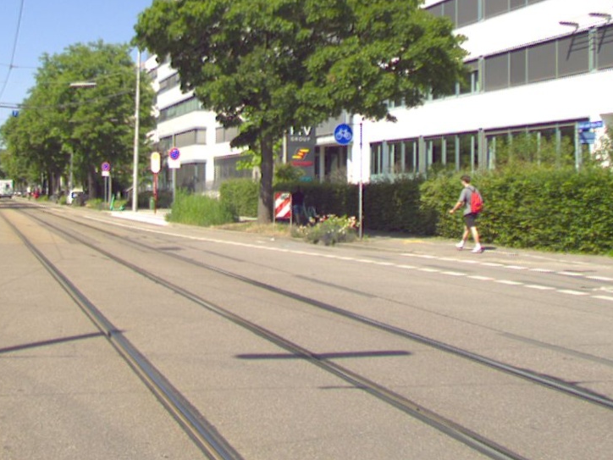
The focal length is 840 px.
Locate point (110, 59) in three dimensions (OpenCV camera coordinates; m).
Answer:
(-15.83, -13.35, 66.09)

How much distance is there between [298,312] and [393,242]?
14.2m

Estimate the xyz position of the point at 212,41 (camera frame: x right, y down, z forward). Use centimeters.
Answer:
(-378, -732, 3316)

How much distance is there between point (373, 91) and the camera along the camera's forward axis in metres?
23.3

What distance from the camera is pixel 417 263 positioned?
1837cm

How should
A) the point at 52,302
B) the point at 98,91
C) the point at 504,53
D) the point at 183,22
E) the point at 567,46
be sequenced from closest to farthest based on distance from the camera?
the point at 52,302, the point at 183,22, the point at 567,46, the point at 504,53, the point at 98,91

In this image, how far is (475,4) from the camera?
38224 mm

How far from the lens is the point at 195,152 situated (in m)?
77.6

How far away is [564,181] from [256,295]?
10570mm

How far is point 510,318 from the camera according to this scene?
10761mm

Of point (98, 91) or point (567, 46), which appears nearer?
point (567, 46)

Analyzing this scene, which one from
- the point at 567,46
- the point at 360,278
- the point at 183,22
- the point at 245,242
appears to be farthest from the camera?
the point at 567,46

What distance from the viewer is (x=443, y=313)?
1110cm

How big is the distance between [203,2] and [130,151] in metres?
32.1

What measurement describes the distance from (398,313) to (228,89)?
18283mm

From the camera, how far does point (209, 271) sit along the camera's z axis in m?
16.3

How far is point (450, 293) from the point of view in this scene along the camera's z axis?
13.2m

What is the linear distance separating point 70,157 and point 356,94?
55.3 meters

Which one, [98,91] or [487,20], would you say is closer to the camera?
[487,20]

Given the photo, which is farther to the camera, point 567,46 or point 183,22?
point 567,46

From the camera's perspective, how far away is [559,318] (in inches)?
424

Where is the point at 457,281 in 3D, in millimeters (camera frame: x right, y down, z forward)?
(2452, 821, 14688)

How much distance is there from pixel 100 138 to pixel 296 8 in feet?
125
